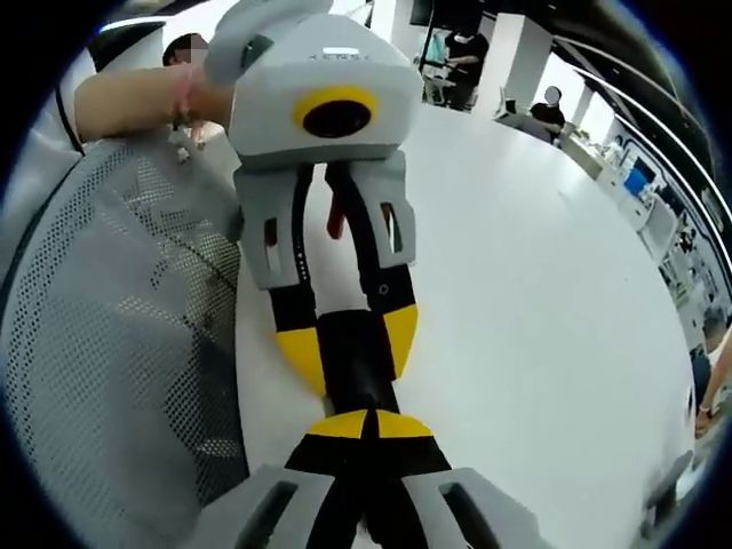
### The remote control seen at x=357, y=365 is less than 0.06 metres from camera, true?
No.

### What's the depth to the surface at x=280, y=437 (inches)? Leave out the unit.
4.8

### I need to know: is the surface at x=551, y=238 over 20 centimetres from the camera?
Yes.

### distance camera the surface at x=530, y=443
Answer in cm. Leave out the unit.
12.4

